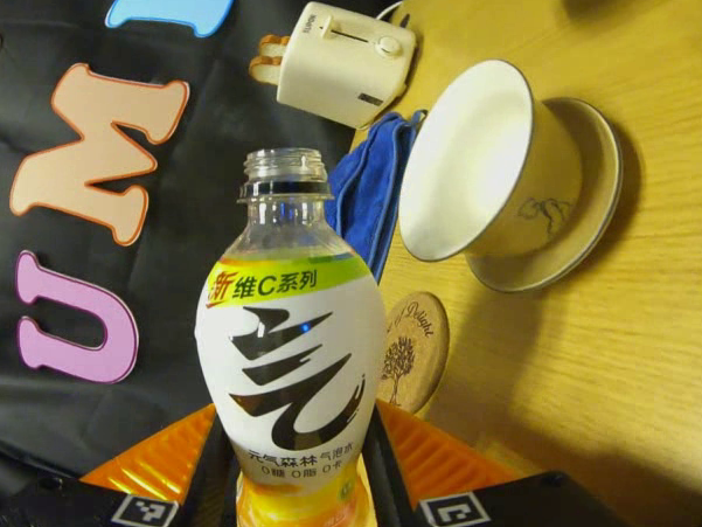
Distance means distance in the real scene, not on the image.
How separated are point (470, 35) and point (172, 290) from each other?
2.157 feet

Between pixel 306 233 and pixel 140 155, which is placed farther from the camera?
pixel 140 155

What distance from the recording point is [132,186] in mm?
591

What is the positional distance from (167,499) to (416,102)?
40.3 centimetres

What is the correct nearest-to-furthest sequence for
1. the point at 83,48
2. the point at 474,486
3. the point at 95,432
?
the point at 474,486, the point at 83,48, the point at 95,432

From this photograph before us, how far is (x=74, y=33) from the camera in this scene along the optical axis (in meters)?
0.48

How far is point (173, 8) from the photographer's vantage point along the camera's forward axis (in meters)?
0.54

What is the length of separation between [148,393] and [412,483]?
2.522 feet

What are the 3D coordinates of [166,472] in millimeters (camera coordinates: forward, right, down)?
(78, -48, 66)

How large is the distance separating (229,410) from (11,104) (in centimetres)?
88.3

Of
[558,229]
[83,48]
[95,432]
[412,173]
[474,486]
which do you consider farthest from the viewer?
[95,432]

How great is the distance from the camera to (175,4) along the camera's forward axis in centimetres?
53.8

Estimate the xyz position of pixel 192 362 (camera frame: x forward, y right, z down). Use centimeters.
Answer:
(68.1, -31.5, 23.3)

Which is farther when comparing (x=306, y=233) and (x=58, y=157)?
(x=58, y=157)

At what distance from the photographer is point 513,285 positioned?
0.13 meters

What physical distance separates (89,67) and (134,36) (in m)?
0.12

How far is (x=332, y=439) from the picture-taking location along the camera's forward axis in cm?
10.0

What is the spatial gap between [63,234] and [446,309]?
0.71m

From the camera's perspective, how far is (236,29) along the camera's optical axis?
59.7 centimetres

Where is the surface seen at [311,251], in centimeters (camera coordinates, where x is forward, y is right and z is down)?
(9.7, -1.0, -0.3)

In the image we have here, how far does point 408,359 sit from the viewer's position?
8.07 inches

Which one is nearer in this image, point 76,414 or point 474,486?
point 474,486

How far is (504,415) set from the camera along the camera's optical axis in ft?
0.41
